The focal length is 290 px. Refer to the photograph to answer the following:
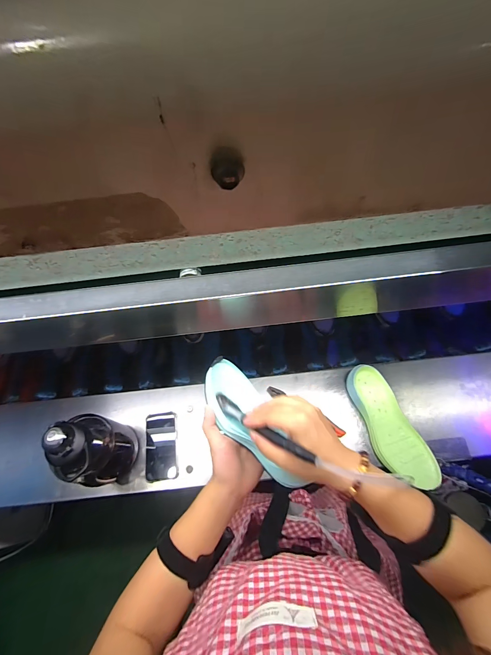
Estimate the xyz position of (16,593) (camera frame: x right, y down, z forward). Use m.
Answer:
(-1.112, 1.291, 1.420)

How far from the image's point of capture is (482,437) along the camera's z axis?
0.699m

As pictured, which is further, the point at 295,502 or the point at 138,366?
the point at 138,366

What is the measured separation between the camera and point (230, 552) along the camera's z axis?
45.9cm

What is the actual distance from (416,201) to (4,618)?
2.271m

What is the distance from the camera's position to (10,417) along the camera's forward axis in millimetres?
804

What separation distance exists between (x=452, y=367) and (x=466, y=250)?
0.446 meters

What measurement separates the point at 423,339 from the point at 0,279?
94.7 centimetres

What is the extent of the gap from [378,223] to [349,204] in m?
0.352

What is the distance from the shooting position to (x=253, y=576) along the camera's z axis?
29.3 cm

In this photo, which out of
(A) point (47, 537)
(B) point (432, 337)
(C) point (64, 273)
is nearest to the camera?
(C) point (64, 273)

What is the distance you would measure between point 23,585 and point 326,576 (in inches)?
75.40

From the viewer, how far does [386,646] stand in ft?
0.716

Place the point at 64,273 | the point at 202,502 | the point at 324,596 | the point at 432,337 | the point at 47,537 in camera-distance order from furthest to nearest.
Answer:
the point at 47,537, the point at 432,337, the point at 64,273, the point at 202,502, the point at 324,596

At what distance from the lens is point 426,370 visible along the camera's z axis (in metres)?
0.747

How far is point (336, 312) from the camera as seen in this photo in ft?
2.761

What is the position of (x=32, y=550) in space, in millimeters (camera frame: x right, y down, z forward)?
(-1099, 1154, 1512)

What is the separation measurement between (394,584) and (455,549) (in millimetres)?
294

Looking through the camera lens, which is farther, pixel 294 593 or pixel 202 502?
pixel 202 502

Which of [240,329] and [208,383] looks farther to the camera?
[240,329]

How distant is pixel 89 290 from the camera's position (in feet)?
1.334

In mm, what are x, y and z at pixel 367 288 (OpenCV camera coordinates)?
(341, -110, 820)

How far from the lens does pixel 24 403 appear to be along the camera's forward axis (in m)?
0.850
